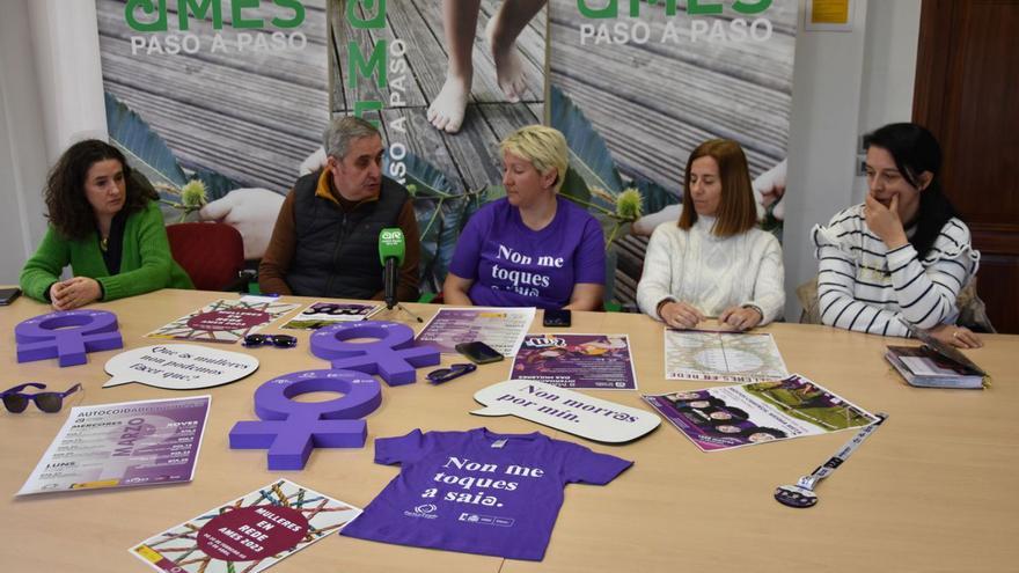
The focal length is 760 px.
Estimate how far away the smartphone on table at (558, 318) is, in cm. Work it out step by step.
Edges: (542, 318), (571, 318)
Actual span ≈ 8.4 cm
Span in pixels = 571 - 542 = 29 px
Distance = focal length * actual span / span in pixels = 760 * 8.4 / 29 = 220.1 cm
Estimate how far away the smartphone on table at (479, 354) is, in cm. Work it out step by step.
Edges: (455, 345), (504, 359)
Actual span ≈ 12.7 cm
Span in pixels = sqrt((504 - 455)^2 + (359 - 345)^2) = 51 px
Distance = focal length * actual span / span in pixels = 760 * 12.7 / 51 = 189.3 cm
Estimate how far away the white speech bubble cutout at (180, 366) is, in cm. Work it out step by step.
Edges: (103, 367), (259, 366)
Actual span ≈ 37.3 cm
Span in pixels = sqrt((259 - 103)^2 + (367 - 366)^2) = 156 px
Distance = focal length * actual span / span in pixels = 760 * 37.3 / 156 = 181.7 cm
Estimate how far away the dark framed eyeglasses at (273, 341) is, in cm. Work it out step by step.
Edges: (243, 340), (297, 342)
Actual span ≈ 14.3 cm
Span in pixels = sqrt((297 - 243)^2 + (342 - 340)^2) = 54 px
Distance = focal length * actual span / span in pixels = 760 * 14.3 / 54 = 201.3 cm
